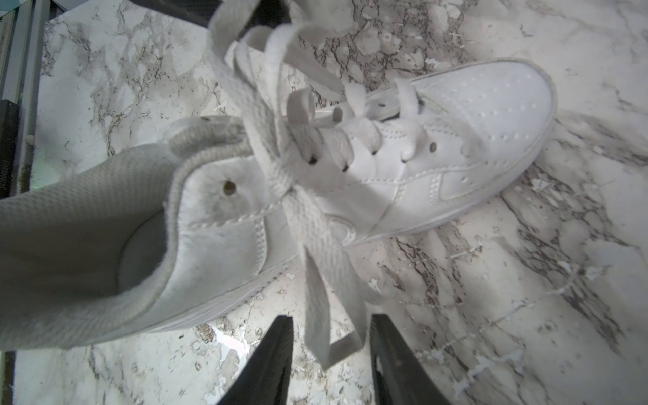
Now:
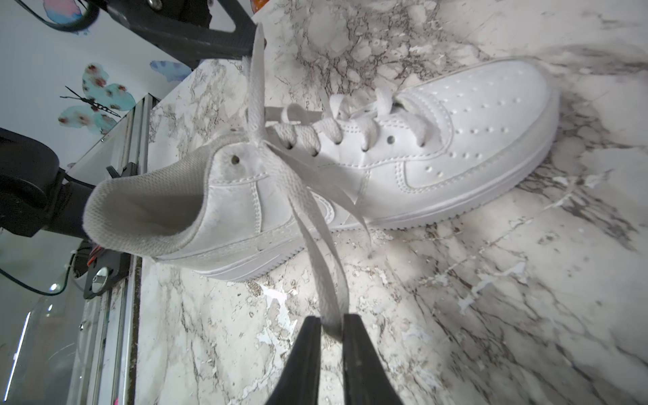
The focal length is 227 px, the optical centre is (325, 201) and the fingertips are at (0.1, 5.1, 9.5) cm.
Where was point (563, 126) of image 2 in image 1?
[572, 206]
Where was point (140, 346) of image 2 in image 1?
[17, 390]
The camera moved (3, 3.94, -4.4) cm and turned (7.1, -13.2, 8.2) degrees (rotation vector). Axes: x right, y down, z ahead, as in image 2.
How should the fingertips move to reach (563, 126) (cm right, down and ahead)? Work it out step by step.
Same point in image 1: (572, 206)
Lens distortion: small
Without the rotation = (572, 206) rotated by (-7.1, 13.2, -8.2) degrees = (728, 188)
Parallax in x = 728 - 563 = 165 px
Pixels from centre = 728 - 325 = 403 px
Depth = (focal length * move right - pixels from centre * move ahead) / parallax = (227 * 3 - 403 * (-4.4)) / 165 = (681 - (-1773.2)) / 165 = 2454.2 / 165 = 14.9 cm
Right of the camera: about 15.7 cm
Down from the camera: about -4.5 cm
Offset = (right, down, depth) - fingertips = (15.7, -4.5, 14.9) - (0.1, 5.1, 9.5) = (15.6, -9.6, 5.4) cm
Between the fingers? no
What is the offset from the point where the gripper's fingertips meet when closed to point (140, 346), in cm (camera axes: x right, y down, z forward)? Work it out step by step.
Same point in image 1: (17, 390)
Lens distortion: small, but non-square pixels can throw off triangulation
Depth: about 23.5 cm
Right of the camera: about -19.3 cm
Down from the camera: about 14.1 cm
Offset = (right, down, depth) - fingertips = (-19.3, 14.1, 23.5) - (0.1, 5.1, 9.5) = (-19.4, 9.0, 14.0) cm
Between the fingers? no
